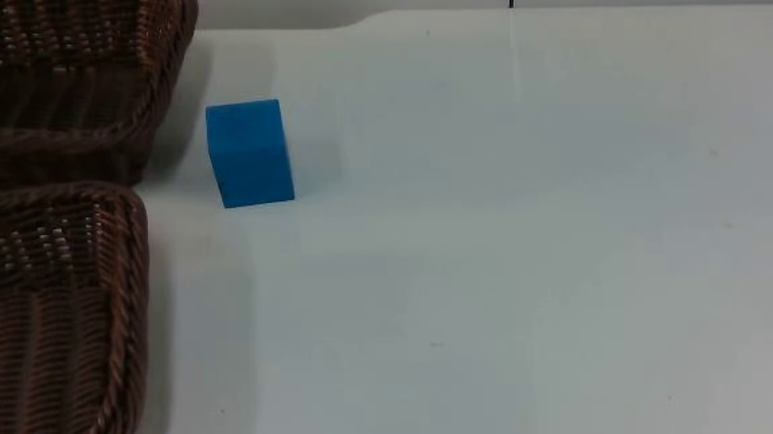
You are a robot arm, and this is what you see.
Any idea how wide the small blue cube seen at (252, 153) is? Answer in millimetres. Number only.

48

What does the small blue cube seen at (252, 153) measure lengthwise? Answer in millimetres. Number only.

68

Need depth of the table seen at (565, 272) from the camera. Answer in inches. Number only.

20.5

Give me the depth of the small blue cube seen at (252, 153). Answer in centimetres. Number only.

53.0

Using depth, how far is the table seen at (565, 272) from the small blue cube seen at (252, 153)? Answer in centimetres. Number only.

21.5

